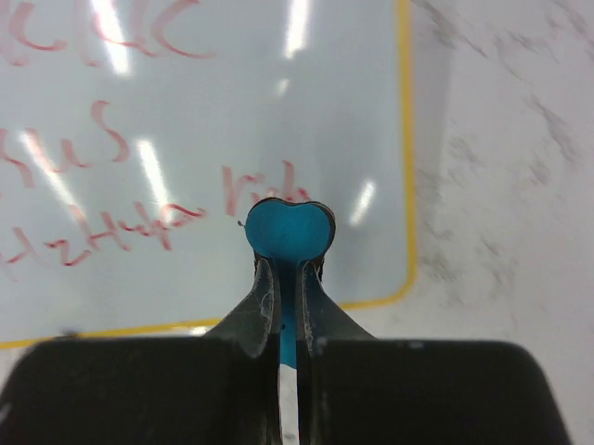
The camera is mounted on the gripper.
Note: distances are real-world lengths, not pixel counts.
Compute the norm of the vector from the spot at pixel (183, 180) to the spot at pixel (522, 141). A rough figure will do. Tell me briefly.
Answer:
approx 278 mm
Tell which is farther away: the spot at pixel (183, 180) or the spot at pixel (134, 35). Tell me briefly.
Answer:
the spot at pixel (183, 180)
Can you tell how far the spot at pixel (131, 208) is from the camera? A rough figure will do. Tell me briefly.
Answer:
The camera is 235 mm from the spot at pixel (131, 208).
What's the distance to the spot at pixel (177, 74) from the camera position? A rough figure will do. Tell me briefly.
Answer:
The depth is 204 mm.
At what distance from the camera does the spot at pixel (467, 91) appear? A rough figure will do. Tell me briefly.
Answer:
About 320 mm from the camera.
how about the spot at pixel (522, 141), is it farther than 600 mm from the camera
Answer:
no
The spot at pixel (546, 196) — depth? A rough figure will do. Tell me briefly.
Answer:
Estimated at 292 mm.
